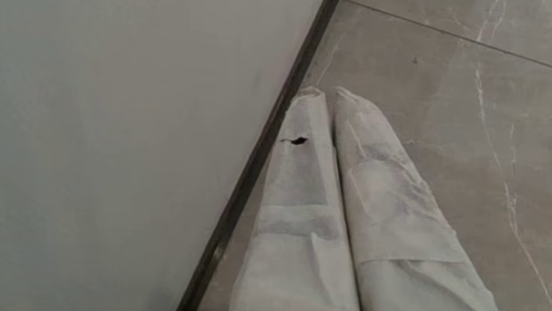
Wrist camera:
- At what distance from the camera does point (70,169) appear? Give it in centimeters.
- 35.4 cm.
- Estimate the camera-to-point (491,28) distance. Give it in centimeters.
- 88.0 cm.
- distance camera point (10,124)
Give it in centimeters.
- 28.5 cm.
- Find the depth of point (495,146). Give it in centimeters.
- 80.3 cm.
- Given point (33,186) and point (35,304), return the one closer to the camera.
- Point (33,186).
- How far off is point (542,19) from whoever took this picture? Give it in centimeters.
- 88.3 cm.
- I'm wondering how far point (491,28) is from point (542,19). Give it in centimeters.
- 8.0 cm.
